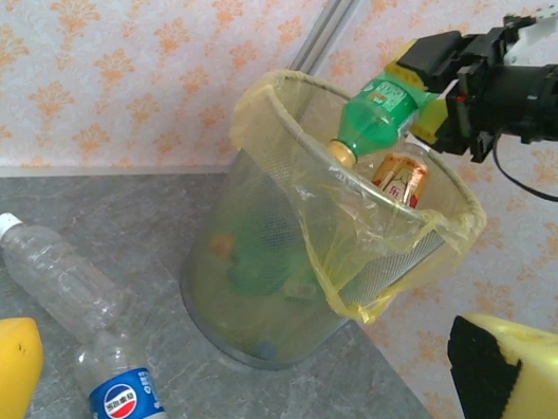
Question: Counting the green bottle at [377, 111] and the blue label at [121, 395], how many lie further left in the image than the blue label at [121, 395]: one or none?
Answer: none

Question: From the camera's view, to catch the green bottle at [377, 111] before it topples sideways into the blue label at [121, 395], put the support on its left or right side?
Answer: left

